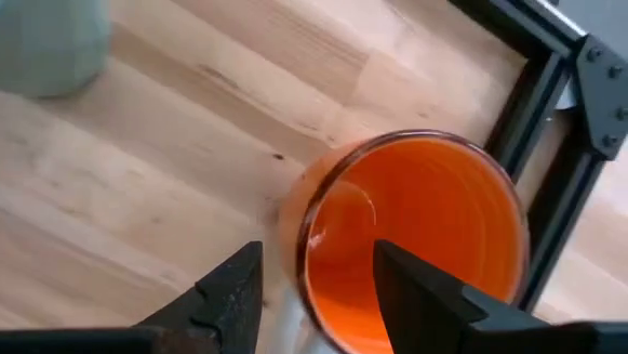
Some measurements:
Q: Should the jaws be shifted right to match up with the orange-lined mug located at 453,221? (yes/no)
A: yes
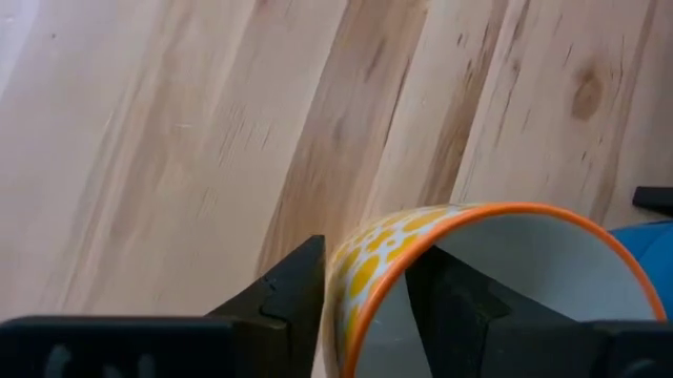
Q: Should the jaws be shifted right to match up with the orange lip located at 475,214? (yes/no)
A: yes
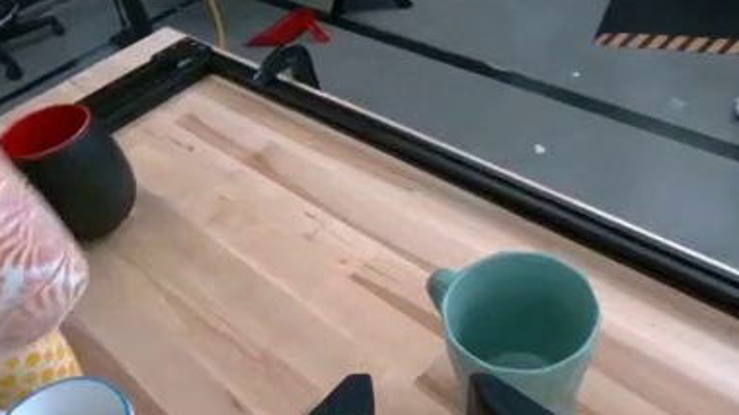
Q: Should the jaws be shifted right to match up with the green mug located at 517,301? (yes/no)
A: yes
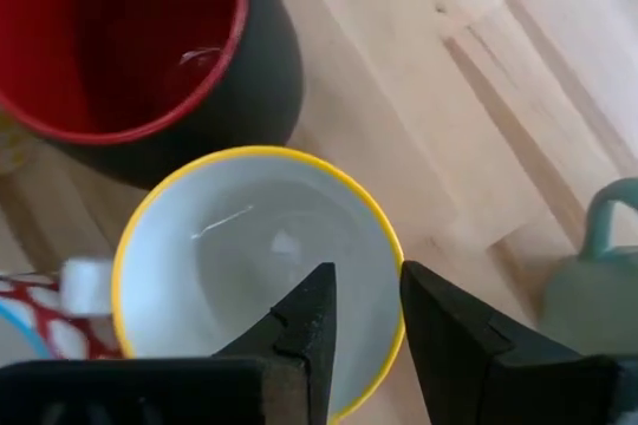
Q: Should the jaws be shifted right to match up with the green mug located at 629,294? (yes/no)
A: yes
